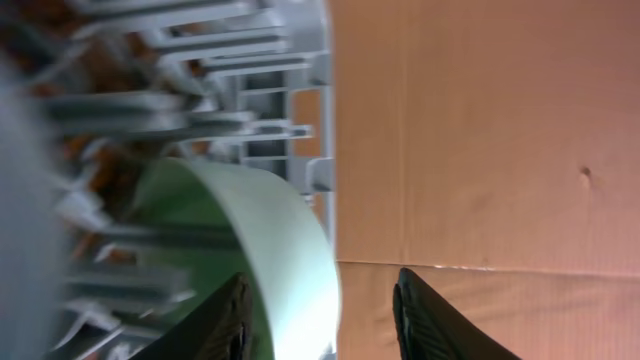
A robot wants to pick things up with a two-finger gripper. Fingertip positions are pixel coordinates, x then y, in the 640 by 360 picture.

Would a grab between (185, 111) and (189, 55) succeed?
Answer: No

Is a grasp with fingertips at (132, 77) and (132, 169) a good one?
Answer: Yes

